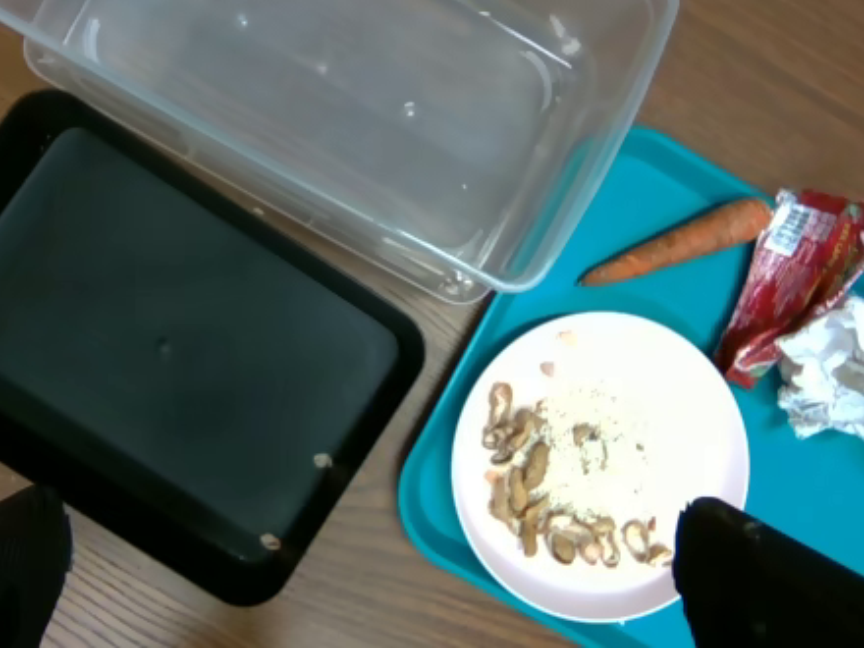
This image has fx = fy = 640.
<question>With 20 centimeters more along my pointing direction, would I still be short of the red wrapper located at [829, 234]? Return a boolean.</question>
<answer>true</answer>
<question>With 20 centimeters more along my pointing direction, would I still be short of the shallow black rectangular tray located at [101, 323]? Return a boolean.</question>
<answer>true</answer>
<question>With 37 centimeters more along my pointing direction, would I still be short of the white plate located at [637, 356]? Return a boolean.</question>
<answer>false</answer>
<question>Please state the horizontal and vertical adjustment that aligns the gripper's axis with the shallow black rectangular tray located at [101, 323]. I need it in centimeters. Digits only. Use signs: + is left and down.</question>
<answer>[16, 11]</answer>
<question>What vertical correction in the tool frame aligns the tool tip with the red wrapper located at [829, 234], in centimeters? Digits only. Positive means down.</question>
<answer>7</answer>
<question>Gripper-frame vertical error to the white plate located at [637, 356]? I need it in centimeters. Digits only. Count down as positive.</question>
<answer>14</answer>
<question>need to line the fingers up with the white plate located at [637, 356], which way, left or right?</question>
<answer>right</answer>
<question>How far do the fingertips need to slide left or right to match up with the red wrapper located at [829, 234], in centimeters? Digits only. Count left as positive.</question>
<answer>-28</answer>
